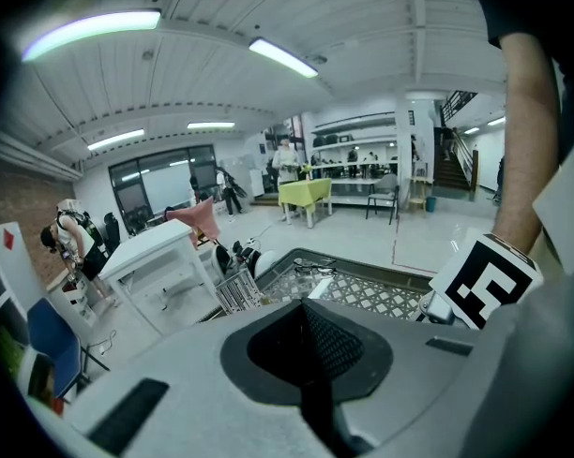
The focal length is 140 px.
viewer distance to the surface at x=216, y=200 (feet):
16.3
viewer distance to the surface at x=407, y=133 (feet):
6.3
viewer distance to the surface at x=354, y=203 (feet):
9.5
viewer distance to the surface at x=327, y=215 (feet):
9.2
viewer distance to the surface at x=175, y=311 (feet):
3.7
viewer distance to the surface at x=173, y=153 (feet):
11.7
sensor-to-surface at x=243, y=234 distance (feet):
8.6
